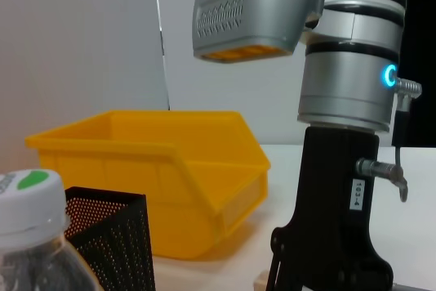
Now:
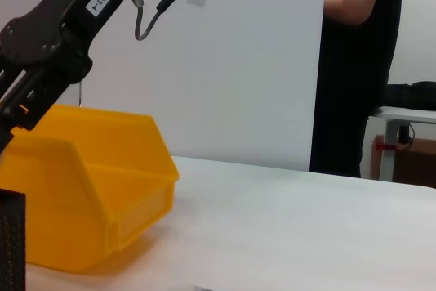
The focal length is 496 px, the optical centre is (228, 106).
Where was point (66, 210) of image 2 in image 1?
[176, 205]
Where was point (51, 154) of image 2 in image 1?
[157, 157]
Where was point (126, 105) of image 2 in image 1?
[210, 101]
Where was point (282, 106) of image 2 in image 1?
hidden
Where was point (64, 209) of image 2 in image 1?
[174, 205]
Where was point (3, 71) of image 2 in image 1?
moved
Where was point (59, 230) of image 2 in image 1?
[171, 224]
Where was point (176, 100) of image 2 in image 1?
[257, 91]
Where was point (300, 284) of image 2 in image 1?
[401, 257]
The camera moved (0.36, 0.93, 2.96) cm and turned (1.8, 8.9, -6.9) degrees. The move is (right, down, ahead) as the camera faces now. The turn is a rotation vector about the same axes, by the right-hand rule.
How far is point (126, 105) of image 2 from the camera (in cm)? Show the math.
In image 1: (210, 101)
Lens distortion: small
Without the rotation = (210, 101) rotated by (-1.8, -8.9, 6.9) degrees = (132, 110)
Disparity in x = 132 - 126 = 6 px, too small to triangulate
Depth by eye ≈ 86.5 cm
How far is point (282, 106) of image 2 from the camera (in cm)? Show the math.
In image 1: hidden, so can't triangulate
Depth by eye ≈ 81.5 cm
